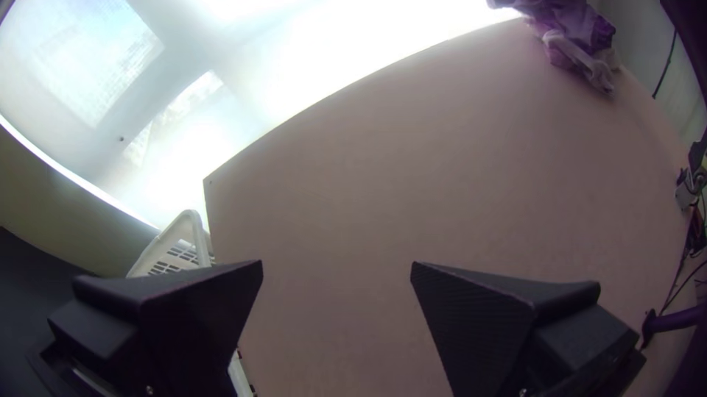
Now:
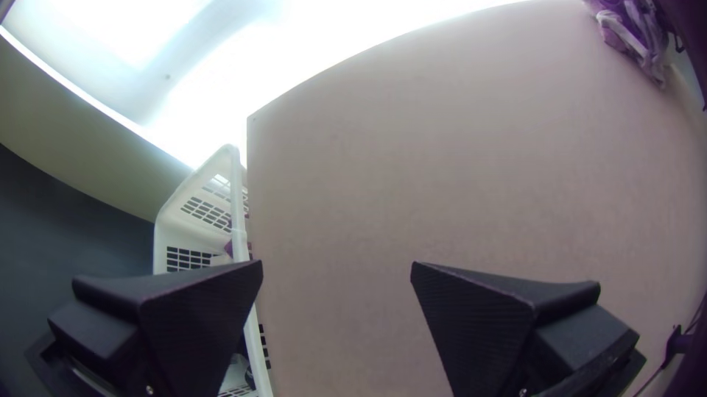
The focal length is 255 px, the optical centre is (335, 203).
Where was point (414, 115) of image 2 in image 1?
[368, 171]
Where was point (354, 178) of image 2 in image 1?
[318, 241]
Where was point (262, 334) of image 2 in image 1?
[255, 393]
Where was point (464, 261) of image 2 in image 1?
hidden
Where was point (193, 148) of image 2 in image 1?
[152, 207]
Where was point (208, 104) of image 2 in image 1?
[163, 163]
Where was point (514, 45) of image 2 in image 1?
[460, 82]
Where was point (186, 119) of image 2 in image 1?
[143, 179]
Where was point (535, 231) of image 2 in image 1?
[494, 267]
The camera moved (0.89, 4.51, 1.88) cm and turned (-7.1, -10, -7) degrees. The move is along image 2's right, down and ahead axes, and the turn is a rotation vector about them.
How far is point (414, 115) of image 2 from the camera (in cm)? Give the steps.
Same point in image 1: (368, 171)
Lens distortion: too large to triangulate
Depth by eye: about 35.1 cm
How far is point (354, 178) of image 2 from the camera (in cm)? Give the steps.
Same point in image 1: (318, 241)
Lens distortion: small
Corrected for the turn = (318, 241) rotated by (7.1, 10, 7) degrees = (360, 210)
Parallax in y = 210 - 178 = 32 px
Pixels from centre = 210 - 203 = 7 px
Depth = (focal length * move down - pixels from centre * move ahead) / parallax = (255 * 4.51 - 7 * 1.88) / 32 = (1150.05 - 13.16) / 32 = 1136.89 / 32 = 35.5 cm
